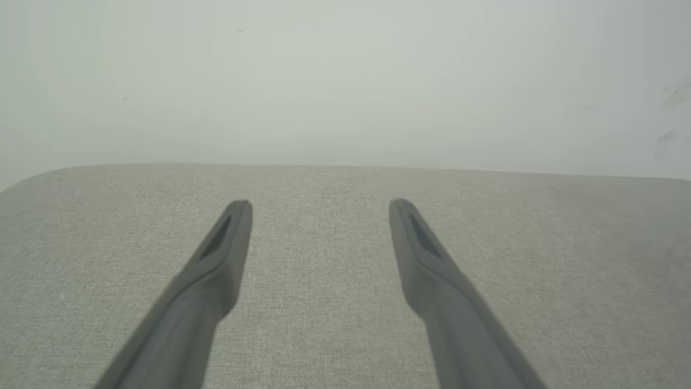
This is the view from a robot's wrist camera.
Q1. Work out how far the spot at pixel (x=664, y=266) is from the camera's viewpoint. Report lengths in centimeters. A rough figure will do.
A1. ~34 centimeters.

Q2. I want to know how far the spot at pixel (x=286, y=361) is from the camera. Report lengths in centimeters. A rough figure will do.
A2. ~23 centimeters.

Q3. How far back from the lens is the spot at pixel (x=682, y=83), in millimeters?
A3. ~666 millimeters.

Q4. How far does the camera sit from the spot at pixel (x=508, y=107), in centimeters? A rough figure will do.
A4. ~66 centimeters.

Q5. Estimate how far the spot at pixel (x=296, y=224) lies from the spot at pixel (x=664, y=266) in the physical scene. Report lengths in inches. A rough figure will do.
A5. ~14 inches.

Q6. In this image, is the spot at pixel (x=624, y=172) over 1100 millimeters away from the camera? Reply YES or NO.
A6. NO.

